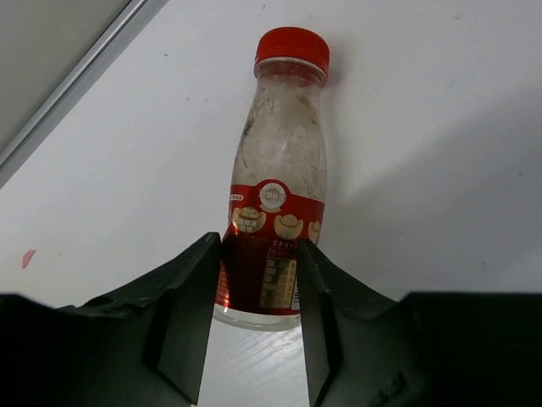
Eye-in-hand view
| max dimension of the red-labelled bottle seen at column 279, row 180 | 13.9 cm |
| the red-labelled bottle seen at column 279, row 180 aperture needed | 4.5 cm |
